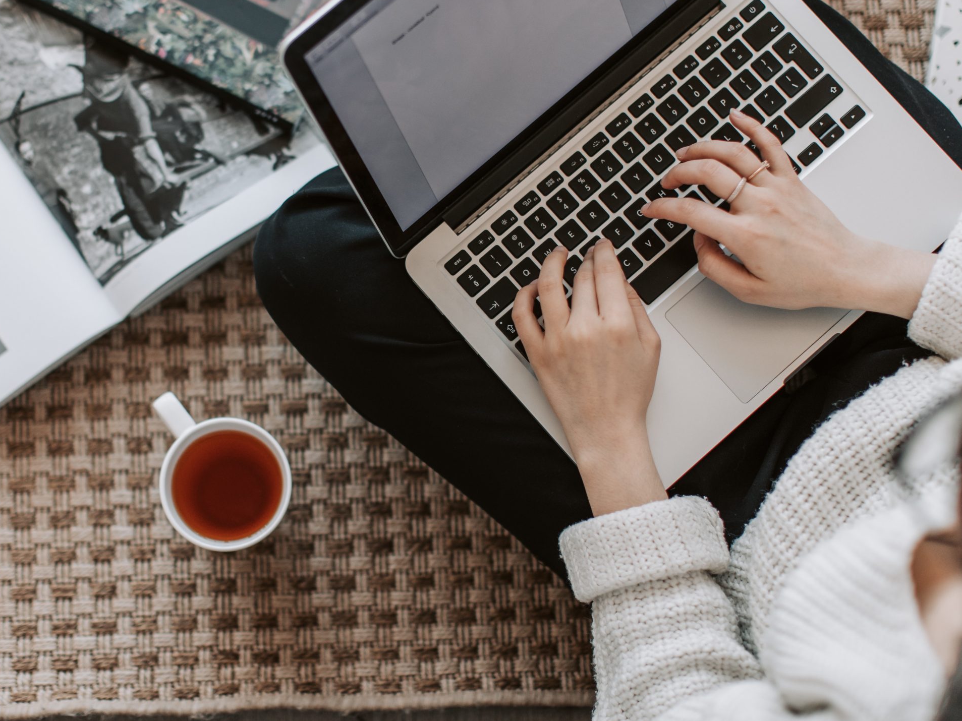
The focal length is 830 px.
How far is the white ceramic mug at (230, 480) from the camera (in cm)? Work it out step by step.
Opposite edges: (156, 399), (267, 535)
Real size ≈ 14.4 cm
Apparent size = √((267 - 156)² + (535 - 399)²) = 176 px
Depth = focal length × real size / apparent size = 830 × 14.4 / 176 = 67.9 cm
